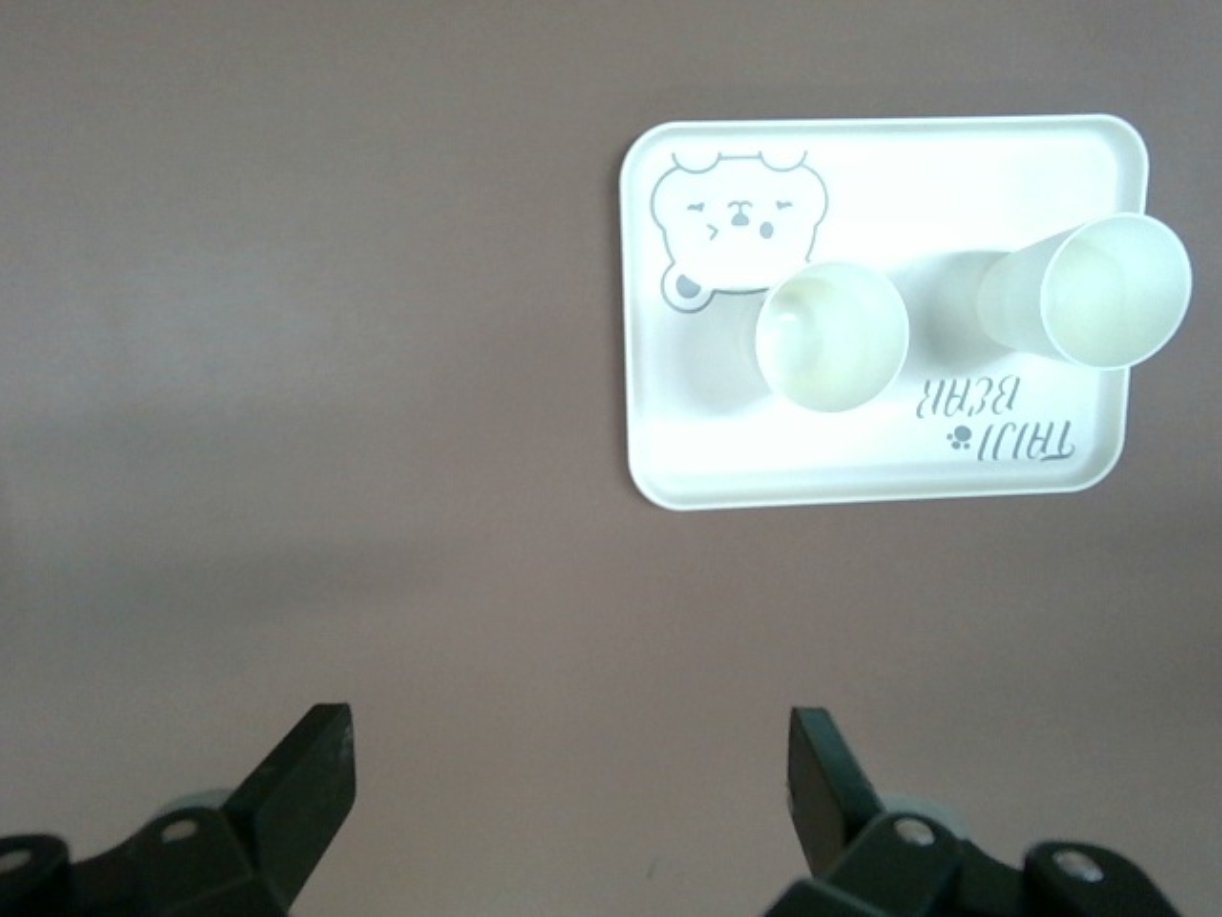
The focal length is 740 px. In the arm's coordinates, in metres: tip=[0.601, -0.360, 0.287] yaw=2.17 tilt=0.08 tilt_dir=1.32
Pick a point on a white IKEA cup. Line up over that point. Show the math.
White IKEA cup: at (833, 319)
Spot straight below the gripper: (575, 498)
Offset right in the picture ~ 0.156 m
Offset up in the picture ~ 0.106 m
Picture right, in the arm's axes = (cos(yaw), sin(yaw)) = (cos(2.17), sin(2.17)) = (-0.564, 0.826)
Picture up, in the arm's axes = (-sin(yaw), cos(yaw)) = (-0.826, -0.564)
Move = offset right * picture right + offset up * picture up = 0.156 * (-0.564, 0.826) + 0.106 * (-0.826, -0.564) = (-0.176, 0.069) m
Target = tip + move = (0.601, -0.360) + (-0.176, 0.069) = (0.425, -0.291) m
Length of the move = sqrt((-0.176)**2 + 0.069**2) = 0.189 m
Lined up before moving (within 0.02 m)? 0.189 >= 0.02, so no
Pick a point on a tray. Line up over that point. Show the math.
Tray: at (919, 199)
Spot straight below the gripper: (575, 498)
Offset right in the picture ~ 0.205 m
Offset up in the picture ~ 0.174 m
Picture right, in the arm's axes = (cos(yaw), sin(yaw)) = (cos(2.17), sin(2.17)) = (-0.564, 0.826)
Picture up, in the arm's axes = (-sin(yaw), cos(yaw)) = (-0.826, -0.564)
Move = offset right * picture right + offset up * picture up = 0.205 * (-0.564, 0.826) + 0.174 * (-0.826, -0.564) = (-0.259, 0.071) m
Target = tip + move = (0.601, -0.360) + (-0.259, 0.071) = (0.342, -0.289) m
Length of the move = sqrt((-0.259)**2 + 0.071**2) = 0.269 m
Lined up before moving (within 0.02 m)? 0.269 >= 0.02, so no
